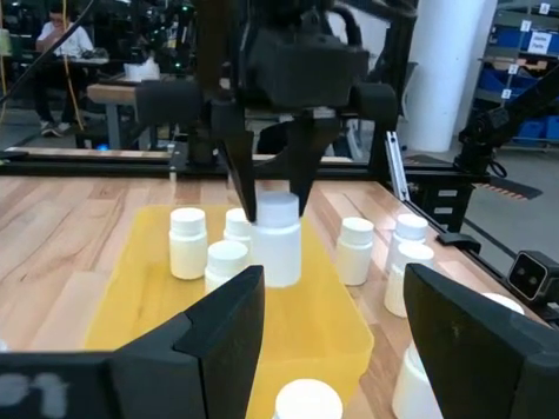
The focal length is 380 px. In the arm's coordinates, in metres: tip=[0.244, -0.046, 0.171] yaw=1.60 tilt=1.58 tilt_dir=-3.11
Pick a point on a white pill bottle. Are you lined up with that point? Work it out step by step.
White pill bottle: at (275, 240)
Going straight down, the gripper lands: below the image
Offset right in the image: about -0.026 m
Offset up in the image: about 0.169 m
Image right, in the arm's axes = (cos(yaw), sin(yaw)) = (cos(1.60), sin(1.60)) = (-0.029, 1.000)
Image up, in the arm's axes = (-sin(yaw), cos(yaw)) = (-1.000, -0.029)
Move = offset right * image right + offset up * image up = -0.026 * (-0.029, 1.000) + 0.169 * (-1.000, -0.029) = (-0.168, -0.031) m
Target = tip + move = (0.244, -0.046) + (-0.168, -0.031) = (0.076, -0.077) m
Distance to move = sqrt((-0.168)^2 + (-0.031)^2) = 0.171 m
Lined up (within 0.02 m)? 0.171 >= 0.02, so no
